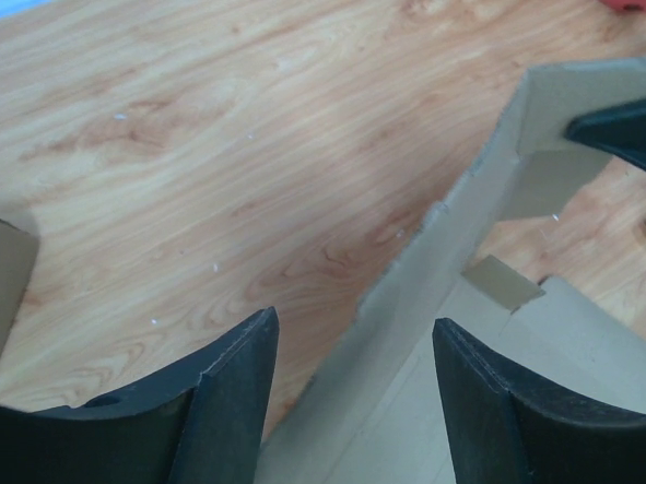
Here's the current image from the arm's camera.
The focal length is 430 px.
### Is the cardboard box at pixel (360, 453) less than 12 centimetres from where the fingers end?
nope

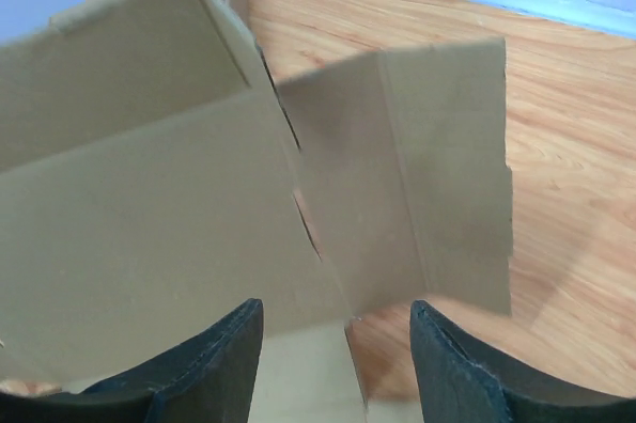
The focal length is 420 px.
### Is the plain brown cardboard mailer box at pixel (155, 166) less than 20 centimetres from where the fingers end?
yep

